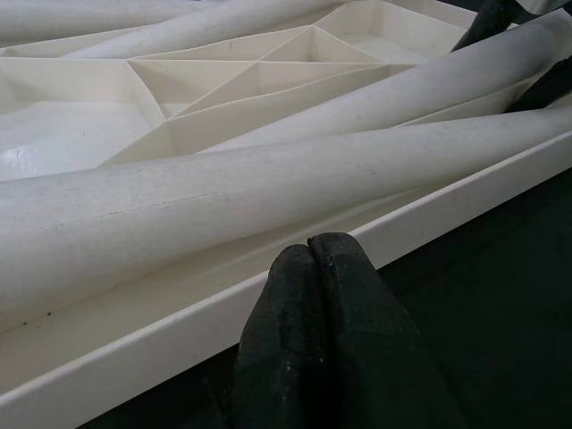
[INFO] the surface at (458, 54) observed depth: 19.6 cm
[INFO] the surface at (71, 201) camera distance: 11.9 cm
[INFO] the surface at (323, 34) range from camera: 29.1 cm
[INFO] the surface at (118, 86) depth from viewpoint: 25.6 cm
